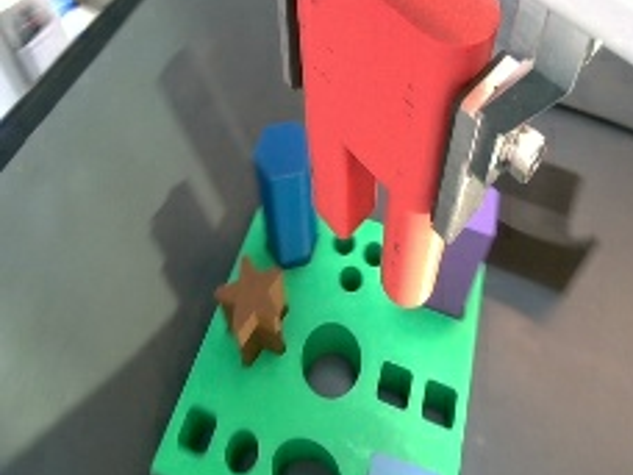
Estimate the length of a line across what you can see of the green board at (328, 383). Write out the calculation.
Real size ≈ 22.8 cm
Opposite edges: (207, 333), (463, 440)
Apparent size = √((463 - 207)² + (440 - 333)²) = 277 px
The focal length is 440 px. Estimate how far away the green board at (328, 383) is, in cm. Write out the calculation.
Depth = focal length × real size / apparent size = 440 × 22.8 / 277 = 36.2 cm
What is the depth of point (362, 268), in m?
0.42
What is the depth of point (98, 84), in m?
0.37
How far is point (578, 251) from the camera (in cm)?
42.6
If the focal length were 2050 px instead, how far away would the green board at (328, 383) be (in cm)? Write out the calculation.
Depth = focal length × real size / apparent size = 2050 × 22.8 / 277 = 168.7 cm
